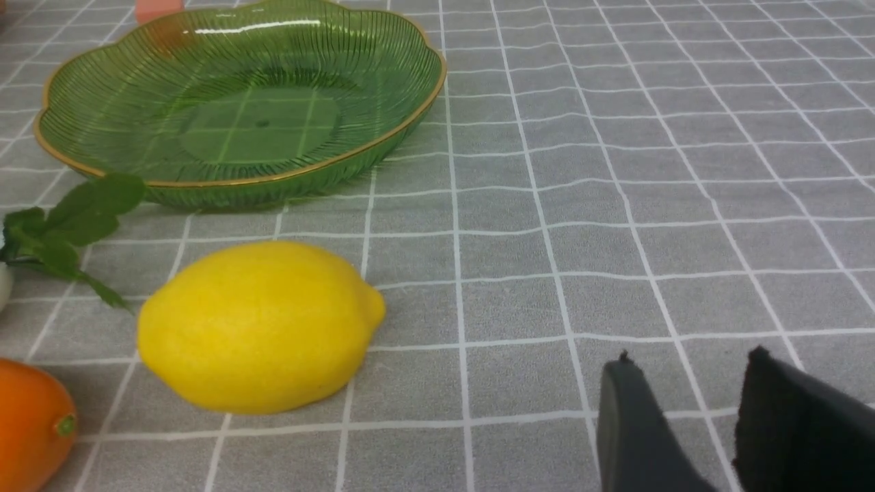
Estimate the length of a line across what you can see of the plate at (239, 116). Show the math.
Physical size: about 23.0 cm
Edge pixels: (34, 134), (444, 77)
Size in pixels = sqrt((444 - 34)^2 + (134 - 77)^2) = 414 px
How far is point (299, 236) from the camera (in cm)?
33.0
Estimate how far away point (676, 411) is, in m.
0.245
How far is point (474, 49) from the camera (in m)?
0.499
